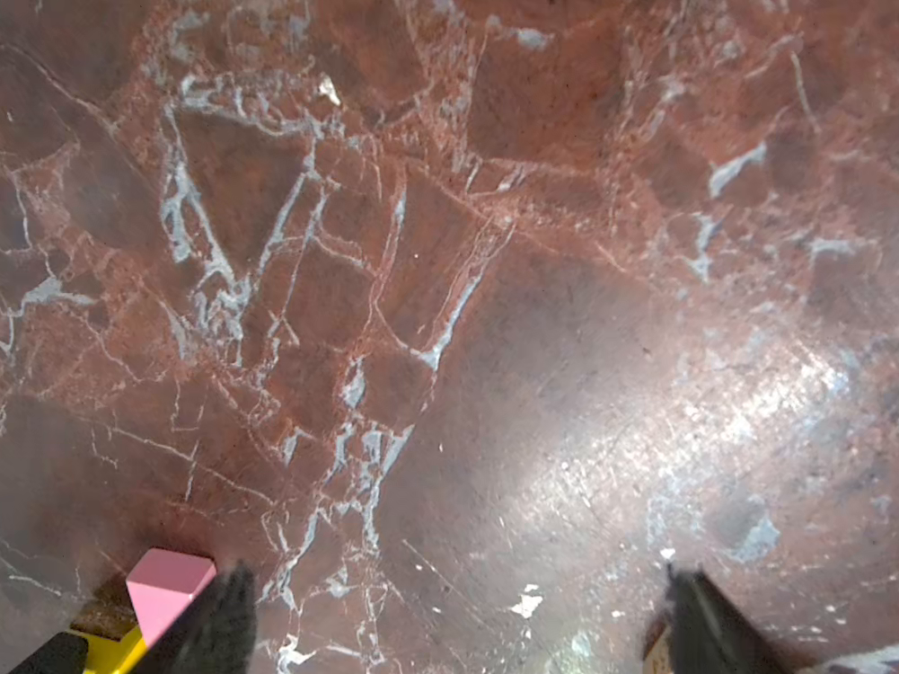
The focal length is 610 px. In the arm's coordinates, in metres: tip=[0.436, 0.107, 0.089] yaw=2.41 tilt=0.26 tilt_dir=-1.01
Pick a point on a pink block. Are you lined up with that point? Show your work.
Pink block: pixel (165, 580)
Where the gripper would land: (537, 324)
Gap right in the image ≈ -0.135 m
Gap up in the image ≈ -0.116 m
Image right, in the arm's axes = (cos(yaw), sin(yaw)) = (cos(2.41), sin(2.41)) = (-0.744, 0.668)
Image up, in the arm's axes = (-sin(yaw), cos(yaw)) = (-0.668, -0.744)
Move = gap right × image right + gap up × image up = -0.135 × (-0.744, 0.668) + (-0.116) × (-0.668, -0.744) = (0.178, -0.004) m
New position = tip + move = (0.436, 0.107) + (0.178, -0.004) = (0.614, 0.103) m
Length of the move = √(0.178² + (-0.004)²) = 0.178 m
Lined up (within 0.02 m)? 0.178 ≥ 0.02, so no
